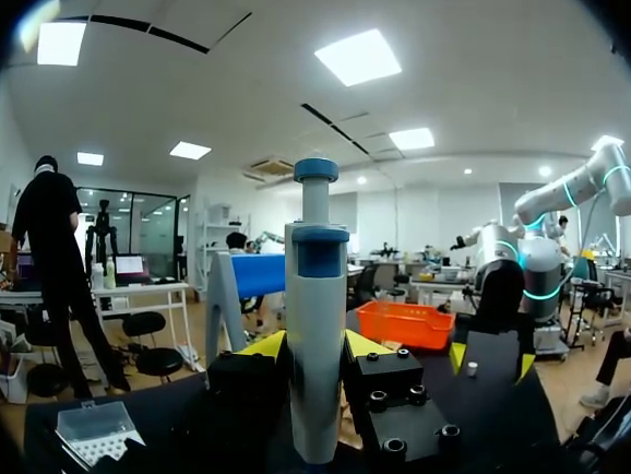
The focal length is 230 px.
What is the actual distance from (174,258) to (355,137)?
5031 millimetres

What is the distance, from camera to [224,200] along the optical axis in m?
4.92

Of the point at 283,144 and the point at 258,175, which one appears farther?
the point at 258,175

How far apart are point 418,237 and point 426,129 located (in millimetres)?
2851

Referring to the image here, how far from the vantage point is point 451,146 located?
3048 mm

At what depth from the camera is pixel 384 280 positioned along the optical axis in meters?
4.05

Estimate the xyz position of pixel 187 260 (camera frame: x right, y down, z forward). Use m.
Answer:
(-2.866, 0.504, 4.609)

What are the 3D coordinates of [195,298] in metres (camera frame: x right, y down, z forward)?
(-2.165, 1.102, 3.699)

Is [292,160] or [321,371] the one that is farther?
[292,160]

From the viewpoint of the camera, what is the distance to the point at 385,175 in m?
4.50

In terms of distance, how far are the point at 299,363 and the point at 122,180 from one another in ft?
20.21

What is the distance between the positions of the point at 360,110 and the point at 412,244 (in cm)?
346.4

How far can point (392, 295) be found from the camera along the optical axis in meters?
3.11

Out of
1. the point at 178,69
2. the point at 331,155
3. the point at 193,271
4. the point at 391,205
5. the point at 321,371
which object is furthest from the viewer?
the point at 391,205

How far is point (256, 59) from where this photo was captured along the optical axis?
1.55 meters

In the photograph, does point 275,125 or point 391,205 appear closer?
point 275,125

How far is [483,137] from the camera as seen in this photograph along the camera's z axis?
2506mm

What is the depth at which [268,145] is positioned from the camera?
341.8cm

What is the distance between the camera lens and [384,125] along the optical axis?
272.1 centimetres

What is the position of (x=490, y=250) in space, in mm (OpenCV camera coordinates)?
(323, 22, 339)

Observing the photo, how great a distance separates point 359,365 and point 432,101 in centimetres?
282.6

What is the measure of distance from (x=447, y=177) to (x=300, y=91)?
11.971 feet

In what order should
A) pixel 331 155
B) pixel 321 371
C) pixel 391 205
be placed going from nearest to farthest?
pixel 321 371 → pixel 331 155 → pixel 391 205
